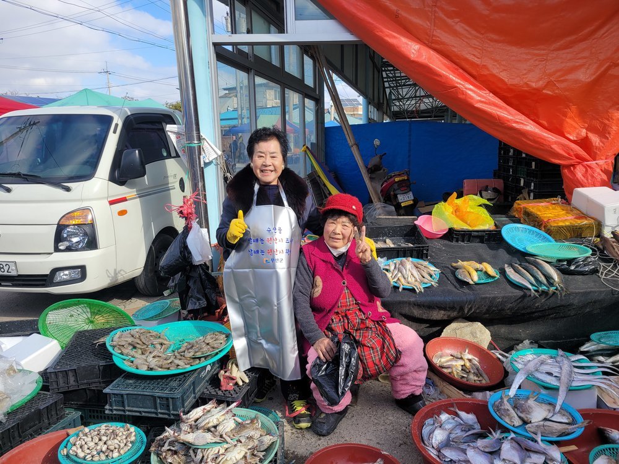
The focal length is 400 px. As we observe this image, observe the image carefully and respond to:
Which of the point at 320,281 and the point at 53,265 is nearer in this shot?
the point at 320,281

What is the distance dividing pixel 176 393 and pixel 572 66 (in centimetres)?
498

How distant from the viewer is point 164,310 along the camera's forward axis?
176 inches

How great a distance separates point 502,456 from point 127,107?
5.61 m

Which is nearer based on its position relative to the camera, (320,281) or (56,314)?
(320,281)

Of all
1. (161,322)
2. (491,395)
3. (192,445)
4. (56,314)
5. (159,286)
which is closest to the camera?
(192,445)

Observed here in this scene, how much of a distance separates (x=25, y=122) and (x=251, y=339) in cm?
436

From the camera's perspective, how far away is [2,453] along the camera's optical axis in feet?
7.55

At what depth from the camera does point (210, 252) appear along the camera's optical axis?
376 cm

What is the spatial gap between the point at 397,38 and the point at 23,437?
4.64 metres

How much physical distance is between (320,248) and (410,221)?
8.74ft

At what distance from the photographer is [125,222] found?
4797mm

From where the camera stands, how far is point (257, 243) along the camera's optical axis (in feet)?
9.55

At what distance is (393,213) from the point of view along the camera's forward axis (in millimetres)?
6262

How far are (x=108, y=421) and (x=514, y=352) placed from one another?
10.4 ft

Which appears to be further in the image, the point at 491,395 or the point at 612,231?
the point at 612,231

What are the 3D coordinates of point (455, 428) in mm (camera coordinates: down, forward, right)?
(1192, 2420, 884)

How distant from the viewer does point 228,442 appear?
2293 millimetres

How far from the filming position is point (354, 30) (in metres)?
4.37

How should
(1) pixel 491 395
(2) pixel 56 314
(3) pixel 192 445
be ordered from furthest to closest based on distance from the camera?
1. (2) pixel 56 314
2. (1) pixel 491 395
3. (3) pixel 192 445

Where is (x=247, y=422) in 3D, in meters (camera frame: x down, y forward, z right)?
(1.18, 2.46, -0.38)

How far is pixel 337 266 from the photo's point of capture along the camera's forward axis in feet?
9.45

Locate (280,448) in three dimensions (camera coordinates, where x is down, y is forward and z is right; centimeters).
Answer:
(127, 234, -17)
